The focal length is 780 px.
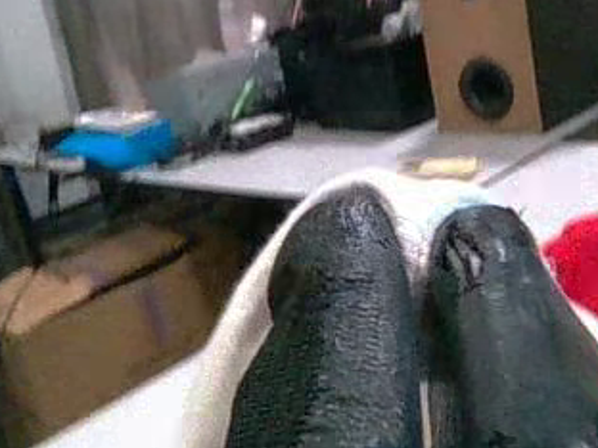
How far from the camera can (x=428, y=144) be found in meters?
1.291

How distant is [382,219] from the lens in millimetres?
85

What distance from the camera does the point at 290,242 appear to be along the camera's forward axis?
87 millimetres

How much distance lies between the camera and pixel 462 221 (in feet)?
0.279

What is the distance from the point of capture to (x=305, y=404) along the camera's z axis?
0.062 metres

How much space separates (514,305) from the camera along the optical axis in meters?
0.070

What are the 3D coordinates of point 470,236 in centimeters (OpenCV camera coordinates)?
(1.8, 0.1, 8.2)

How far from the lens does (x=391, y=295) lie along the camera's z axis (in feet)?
0.239

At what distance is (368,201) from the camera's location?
8.7 centimetres

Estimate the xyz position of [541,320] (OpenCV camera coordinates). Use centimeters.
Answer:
(2.1, 0.8, 6.8)

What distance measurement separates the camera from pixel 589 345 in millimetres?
69

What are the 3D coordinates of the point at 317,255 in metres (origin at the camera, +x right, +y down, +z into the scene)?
(0.002, 0.003, 0.079)
